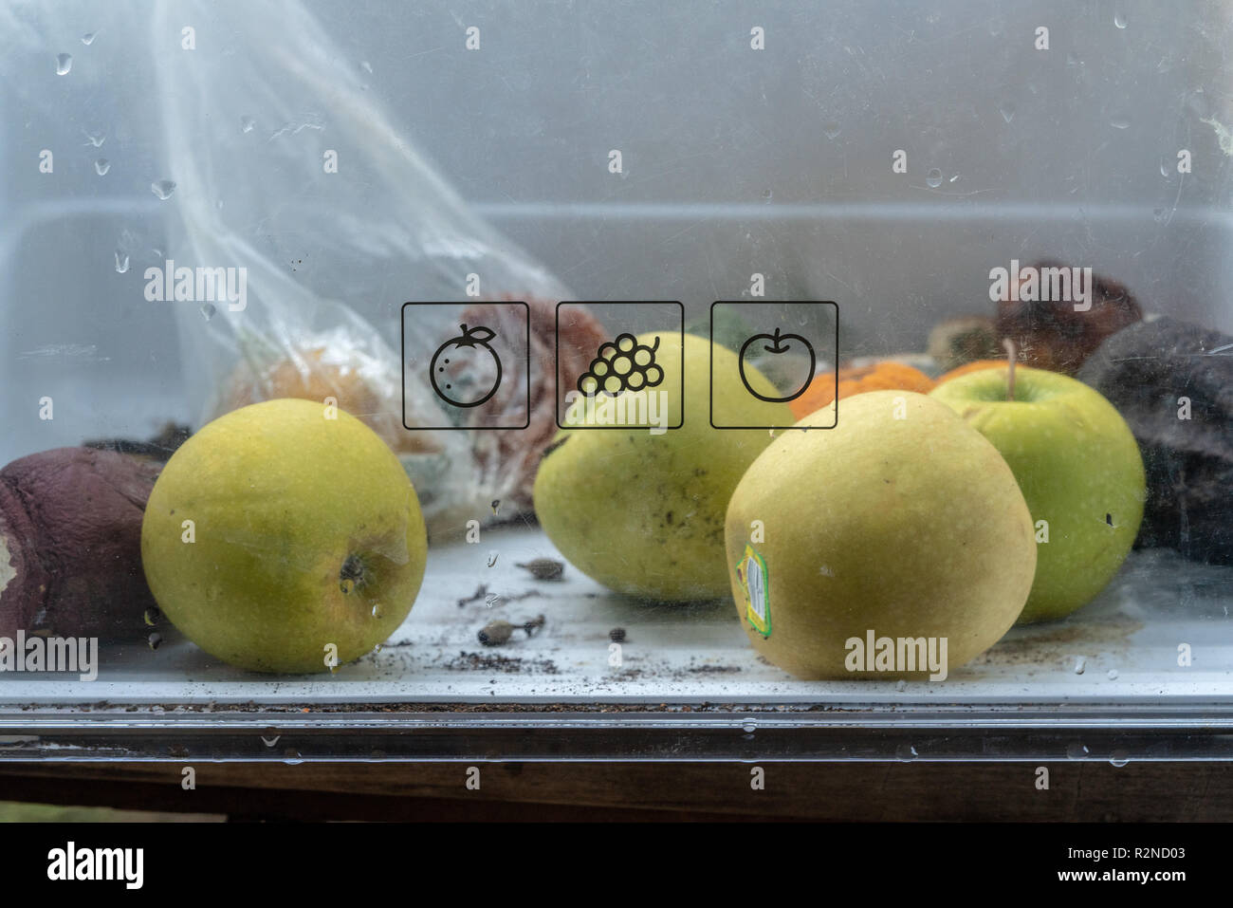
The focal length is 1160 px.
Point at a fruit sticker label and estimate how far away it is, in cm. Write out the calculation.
Position in the image: (755, 590)
Edges: (748, 546), (763, 636)
Span in the image = √((763 - 748)² + (636 - 546)²) = 91 px
Real span ≈ 2.2 cm
Depth = focal length × real span / span in the image = 1160 × 2.2 / 91 = 28.0 cm
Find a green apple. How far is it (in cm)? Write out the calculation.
Position in the image: (878, 542)
Edges: (730, 579), (1026, 505)
Span in the image = √((1026 - 730)² + (579 - 505)²) = 305 px
Real span ≈ 7.0 cm
Depth = focal length × real span / span in the image = 1160 × 7.0 / 305 = 26.6 cm
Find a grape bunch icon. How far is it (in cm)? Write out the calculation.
Position in the image: (621, 368)
Edges: (579, 384), (658, 347)
Span in the image = √((658 - 579)² + (384 - 347)²) = 87 px
Real span ≈ 2.2 cm
Depth = focal length × real span / span in the image = 1160 × 2.2 / 87 = 29.3 cm
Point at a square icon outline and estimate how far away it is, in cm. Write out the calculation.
Position in the image: (559, 358)
Edges: (554, 382), (685, 329)
Span in the image = √((685 - 554)² + (382 - 329)²) = 141 px
Real span ≈ 3.5 cm
Depth = focal length × real span / span in the image = 1160 × 3.5 / 141 = 28.8 cm
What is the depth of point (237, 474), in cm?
27.2
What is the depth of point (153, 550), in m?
0.282
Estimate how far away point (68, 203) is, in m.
0.292
